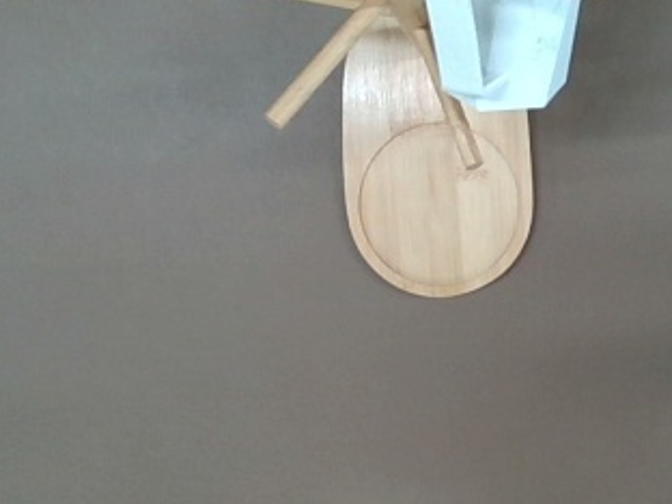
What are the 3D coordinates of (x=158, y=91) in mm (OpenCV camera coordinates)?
(-131, -120, 646)

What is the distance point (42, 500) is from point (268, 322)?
24.6 centimetres

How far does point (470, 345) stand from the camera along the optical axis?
2.062ft

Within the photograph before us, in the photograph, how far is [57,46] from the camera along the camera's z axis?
0.655m

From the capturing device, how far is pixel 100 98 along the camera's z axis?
65.4 cm

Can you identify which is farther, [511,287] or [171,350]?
[171,350]

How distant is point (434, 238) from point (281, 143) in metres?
0.135

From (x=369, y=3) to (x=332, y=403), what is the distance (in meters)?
0.357

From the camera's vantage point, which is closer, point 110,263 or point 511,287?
point 511,287

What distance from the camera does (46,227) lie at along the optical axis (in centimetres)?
67.4

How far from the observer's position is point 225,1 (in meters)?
0.630

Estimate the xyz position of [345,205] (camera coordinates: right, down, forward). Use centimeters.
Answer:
(0.8, -3.4, 63.2)

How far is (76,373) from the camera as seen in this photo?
2.249ft

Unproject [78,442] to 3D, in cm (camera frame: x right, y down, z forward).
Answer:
(-20.6, 15.4, 69.3)

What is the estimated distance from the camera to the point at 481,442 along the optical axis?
2.087 feet

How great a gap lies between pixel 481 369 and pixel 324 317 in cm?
12.7

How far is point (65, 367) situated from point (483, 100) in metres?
0.445

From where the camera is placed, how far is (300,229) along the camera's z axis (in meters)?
0.640

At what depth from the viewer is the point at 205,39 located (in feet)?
2.085

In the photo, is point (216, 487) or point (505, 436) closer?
point (505, 436)

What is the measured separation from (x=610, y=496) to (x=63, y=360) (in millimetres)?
444
